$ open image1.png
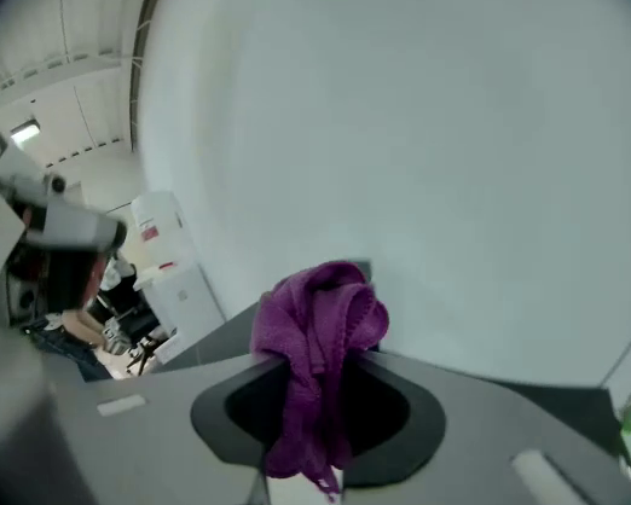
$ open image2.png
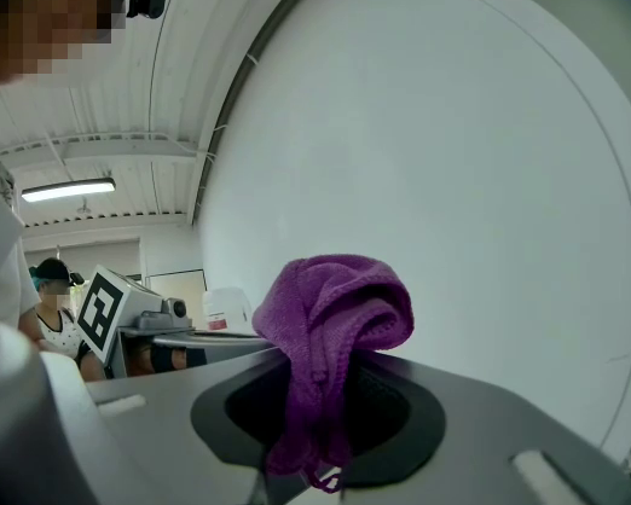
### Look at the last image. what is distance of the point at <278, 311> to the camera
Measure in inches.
About 3.8 inches.

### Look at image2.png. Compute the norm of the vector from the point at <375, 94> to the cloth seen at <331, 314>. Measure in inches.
About 21.0 inches.

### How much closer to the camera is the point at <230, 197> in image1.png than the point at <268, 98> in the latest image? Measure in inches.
13.1 inches.

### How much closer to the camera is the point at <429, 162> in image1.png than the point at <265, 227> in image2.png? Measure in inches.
28.5 inches.

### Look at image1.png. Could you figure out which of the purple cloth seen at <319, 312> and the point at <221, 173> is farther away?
The point at <221, 173>.

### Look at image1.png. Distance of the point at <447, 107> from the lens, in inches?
About 4.9 inches.

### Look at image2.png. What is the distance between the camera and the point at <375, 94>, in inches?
About 14.5 inches.

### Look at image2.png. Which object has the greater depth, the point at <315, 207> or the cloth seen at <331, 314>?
The point at <315, 207>.

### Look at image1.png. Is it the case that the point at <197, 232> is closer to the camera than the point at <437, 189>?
No.

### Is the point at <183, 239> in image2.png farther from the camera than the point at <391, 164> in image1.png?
Yes.

